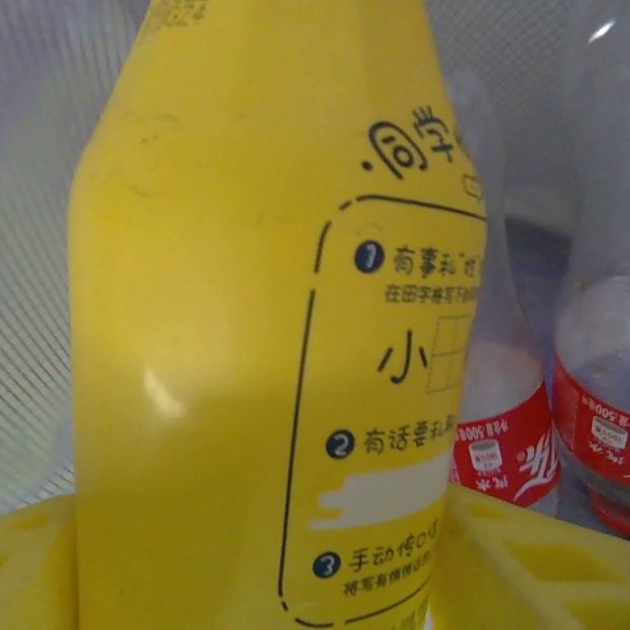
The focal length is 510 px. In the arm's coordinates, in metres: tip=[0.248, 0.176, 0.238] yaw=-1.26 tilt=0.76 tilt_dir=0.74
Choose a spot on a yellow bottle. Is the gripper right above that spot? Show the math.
Yellow bottle: pixel (242, 330)
Spot straight below the gripper: (254, 516)
Offset right in the image ~ 0.014 m (measured in the arm's xy plane; from this camera angle, the point appears left of the landing spot)
Offset up in the image ~ 0.026 m
Image right, in the arm's axes = (cos(yaw), sin(yaw)) = (cos(-1.26), sin(-1.26)) = (0.306, -0.952)
Image up, in the arm's axes = (-sin(yaw), cos(yaw)) = (0.952, 0.306)
Move = offset right * image right + offset up * image up = 0.014 * (0.306, -0.952) + 0.026 * (0.952, 0.306) = (0.029, -0.005) m
Target = tip + move = (0.248, 0.176) + (0.029, -0.005) = (0.277, 0.171) m
Distance to move = sqrt(0.029**2 + (-0.005)**2) = 0.029 m
Lined up (within 0.02 m)? 0.029 >= 0.02, so no
